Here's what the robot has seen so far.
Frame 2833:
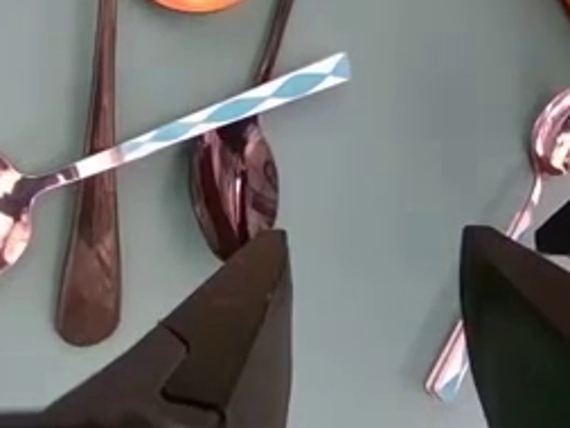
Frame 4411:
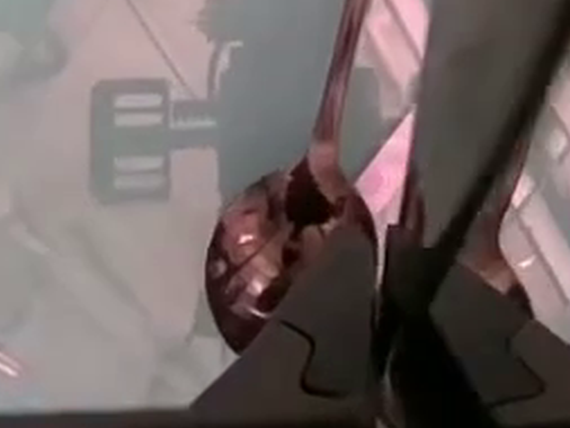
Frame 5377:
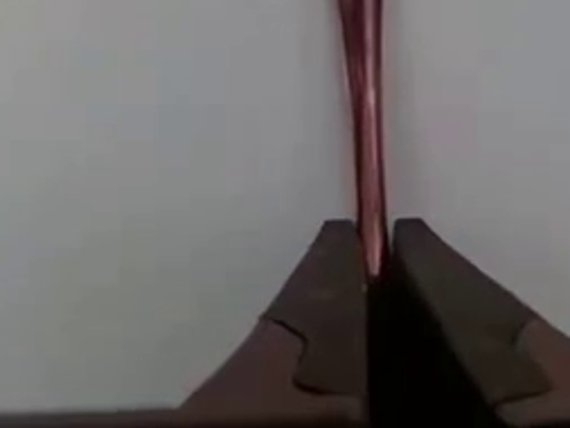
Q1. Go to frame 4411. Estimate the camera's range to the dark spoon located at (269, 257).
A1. approx. 164 mm

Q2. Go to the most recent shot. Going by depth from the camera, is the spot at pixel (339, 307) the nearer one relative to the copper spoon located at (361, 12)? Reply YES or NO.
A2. YES

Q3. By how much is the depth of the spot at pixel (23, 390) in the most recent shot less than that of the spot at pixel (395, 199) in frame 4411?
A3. 83 mm

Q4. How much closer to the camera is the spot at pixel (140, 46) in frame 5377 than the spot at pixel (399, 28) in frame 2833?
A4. 202 mm

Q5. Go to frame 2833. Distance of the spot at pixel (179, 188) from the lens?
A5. approx. 247 mm

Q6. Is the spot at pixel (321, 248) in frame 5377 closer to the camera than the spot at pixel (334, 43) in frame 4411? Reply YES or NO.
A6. YES

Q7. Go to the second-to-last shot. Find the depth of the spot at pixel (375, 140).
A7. approx. 180 mm

